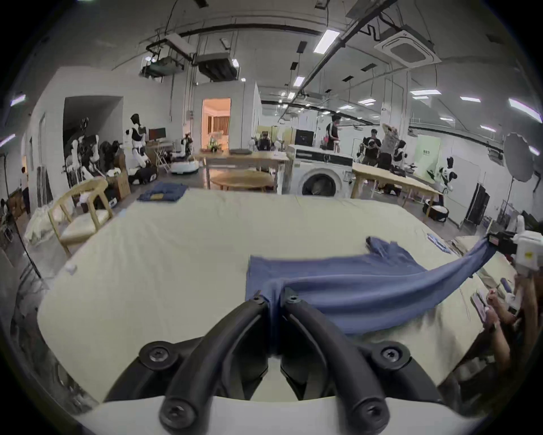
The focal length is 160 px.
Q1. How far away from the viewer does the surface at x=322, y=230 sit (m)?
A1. approx. 0.659 m

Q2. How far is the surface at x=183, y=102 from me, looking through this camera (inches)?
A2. approx. 160.1 in

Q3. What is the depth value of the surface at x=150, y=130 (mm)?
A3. approx. 3430 mm

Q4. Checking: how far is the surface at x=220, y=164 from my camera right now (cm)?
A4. approx. 149.4 cm

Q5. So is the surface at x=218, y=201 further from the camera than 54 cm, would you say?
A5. yes

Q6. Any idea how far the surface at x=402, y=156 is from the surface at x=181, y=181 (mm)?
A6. approx. 5341 mm

